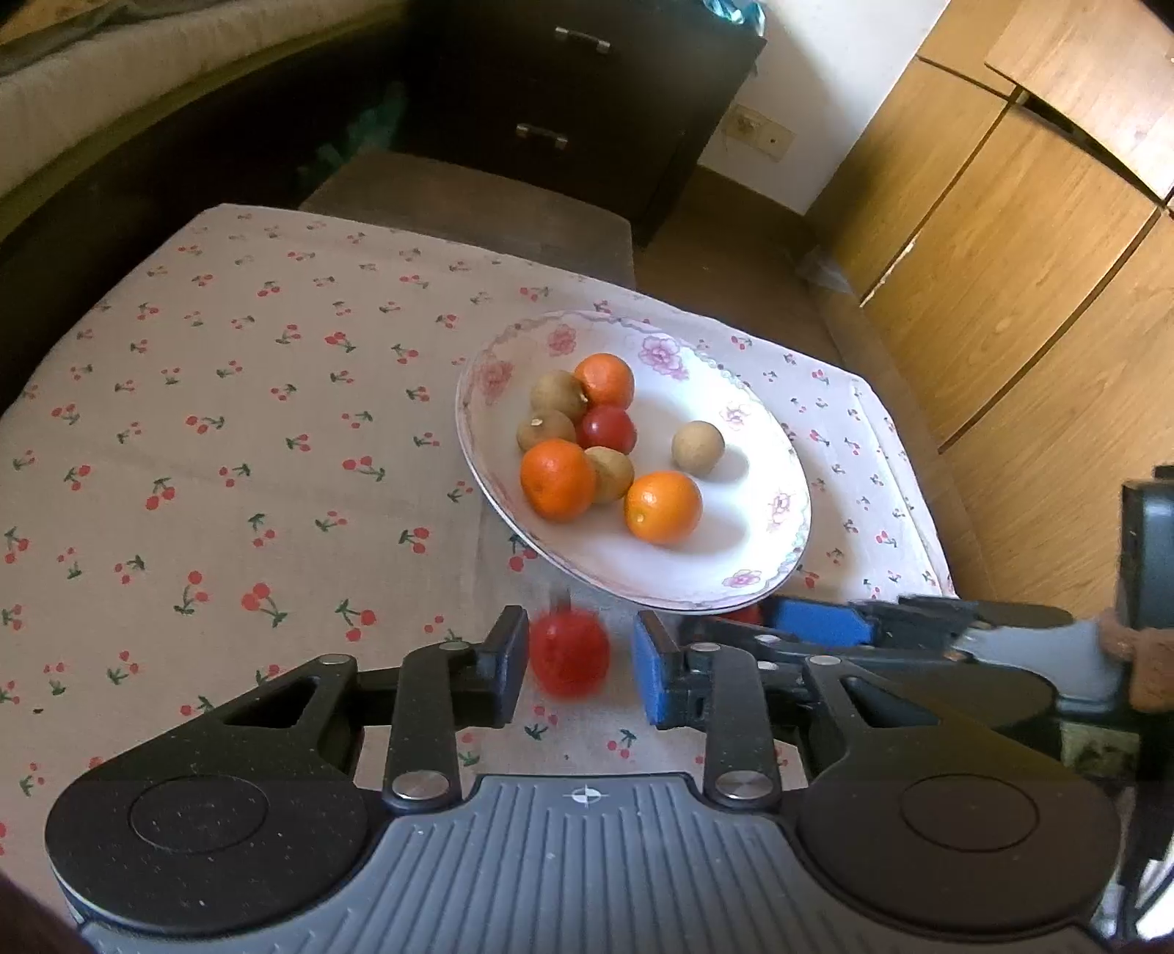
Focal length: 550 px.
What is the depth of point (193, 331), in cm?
23.1
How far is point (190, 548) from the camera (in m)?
0.17
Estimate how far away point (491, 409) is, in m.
0.25
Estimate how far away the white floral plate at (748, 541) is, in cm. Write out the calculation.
Actual size ≈ 17.9 cm
Edge pixels: (468, 364), (798, 560)
Size in pixels = sqrt((798 - 468)^2 + (560 - 364)^2) = 384 px
Depth = focal length * actual size / size in pixels = 550 * 17.9 / 384 = 25.6 cm
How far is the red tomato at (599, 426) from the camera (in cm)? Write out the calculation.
Actual size ≈ 2.8 cm
Edge pixels: (579, 424), (636, 431)
Size in pixels = sqrt((636 - 579)^2 + (431 - 424)^2) = 57 px
Depth = focal length * actual size / size in pixels = 550 * 2.8 / 57 = 27.0 cm
